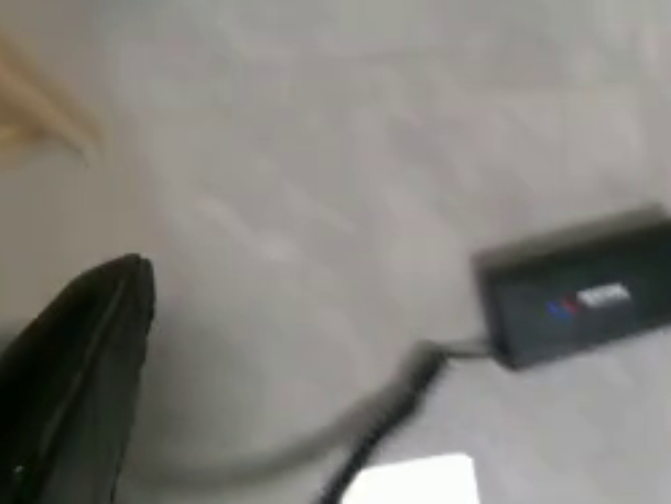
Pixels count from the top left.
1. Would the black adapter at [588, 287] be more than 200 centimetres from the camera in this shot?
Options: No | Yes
No
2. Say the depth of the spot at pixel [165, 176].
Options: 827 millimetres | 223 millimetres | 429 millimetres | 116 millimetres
827 millimetres
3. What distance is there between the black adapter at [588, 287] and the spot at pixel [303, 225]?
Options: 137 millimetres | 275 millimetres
275 millimetres
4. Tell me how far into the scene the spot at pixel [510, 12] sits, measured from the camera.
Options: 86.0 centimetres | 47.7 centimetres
86.0 centimetres
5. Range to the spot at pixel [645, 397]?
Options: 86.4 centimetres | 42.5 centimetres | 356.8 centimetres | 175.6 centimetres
86.4 centimetres
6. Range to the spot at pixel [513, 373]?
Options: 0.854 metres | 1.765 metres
0.854 metres
